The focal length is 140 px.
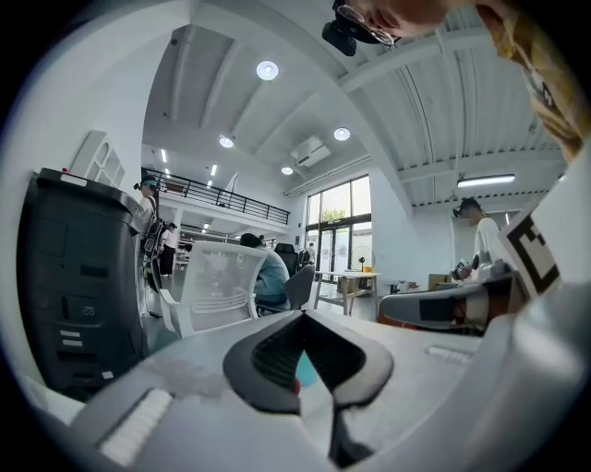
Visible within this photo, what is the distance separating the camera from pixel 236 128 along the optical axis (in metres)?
4.361

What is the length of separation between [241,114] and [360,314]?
22.766 feet

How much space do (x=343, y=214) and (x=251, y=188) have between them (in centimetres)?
426.0

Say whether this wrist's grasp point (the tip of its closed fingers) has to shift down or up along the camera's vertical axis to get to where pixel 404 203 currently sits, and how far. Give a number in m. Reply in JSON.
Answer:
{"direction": "up", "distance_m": 0.844}

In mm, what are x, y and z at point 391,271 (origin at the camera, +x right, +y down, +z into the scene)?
(2642, 942, 3447)

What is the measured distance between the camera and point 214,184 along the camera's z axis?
525.1 centimetres

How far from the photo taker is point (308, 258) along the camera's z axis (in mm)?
5101

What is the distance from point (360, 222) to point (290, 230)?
11.276ft

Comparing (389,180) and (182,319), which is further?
(389,180)

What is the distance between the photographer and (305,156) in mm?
4679

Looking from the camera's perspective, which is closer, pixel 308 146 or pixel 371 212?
pixel 371 212

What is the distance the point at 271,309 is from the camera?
1083 mm

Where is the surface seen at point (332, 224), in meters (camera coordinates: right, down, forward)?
(1.412, -0.547, 5.414)

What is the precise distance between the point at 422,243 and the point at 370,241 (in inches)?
61.85

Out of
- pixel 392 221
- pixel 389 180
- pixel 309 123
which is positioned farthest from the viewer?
pixel 309 123

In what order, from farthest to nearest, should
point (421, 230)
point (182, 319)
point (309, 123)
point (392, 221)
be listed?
point (309, 123)
point (392, 221)
point (421, 230)
point (182, 319)

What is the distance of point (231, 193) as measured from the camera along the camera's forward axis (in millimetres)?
5450

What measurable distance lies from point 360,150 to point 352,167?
2.181 feet

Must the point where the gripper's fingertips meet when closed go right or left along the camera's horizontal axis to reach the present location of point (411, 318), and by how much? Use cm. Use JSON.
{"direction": "right", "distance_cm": 9.8}

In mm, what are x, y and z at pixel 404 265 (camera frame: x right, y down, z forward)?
(2917, 756, 3198)

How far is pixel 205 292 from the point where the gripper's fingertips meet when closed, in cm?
69.7

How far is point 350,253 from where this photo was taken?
473.9 cm

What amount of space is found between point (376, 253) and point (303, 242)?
317.3 cm

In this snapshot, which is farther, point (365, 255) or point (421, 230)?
point (365, 255)

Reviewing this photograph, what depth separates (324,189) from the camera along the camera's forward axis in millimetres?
5927

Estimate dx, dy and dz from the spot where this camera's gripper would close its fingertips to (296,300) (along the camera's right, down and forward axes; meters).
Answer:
(-0.012, 0.487, 1.024)

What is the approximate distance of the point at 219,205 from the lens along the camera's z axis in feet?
17.325
